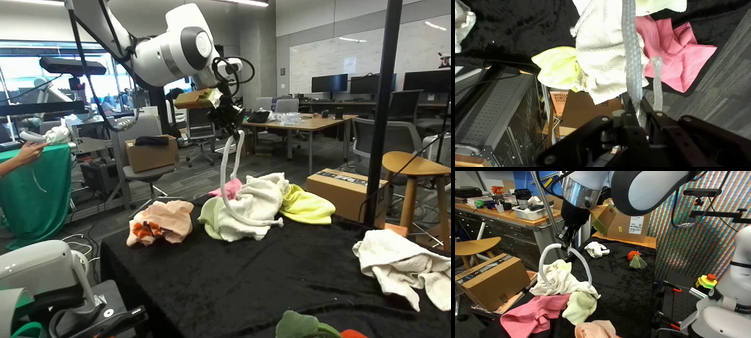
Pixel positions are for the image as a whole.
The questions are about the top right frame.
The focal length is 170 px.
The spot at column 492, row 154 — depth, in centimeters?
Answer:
95.5 cm
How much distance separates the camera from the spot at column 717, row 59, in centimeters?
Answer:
158.9 cm
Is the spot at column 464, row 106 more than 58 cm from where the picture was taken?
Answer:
nope
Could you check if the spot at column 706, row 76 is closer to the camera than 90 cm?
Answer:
nope
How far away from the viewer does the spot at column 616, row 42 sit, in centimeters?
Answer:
35.1 cm
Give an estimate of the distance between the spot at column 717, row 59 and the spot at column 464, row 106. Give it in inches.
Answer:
72.9 in
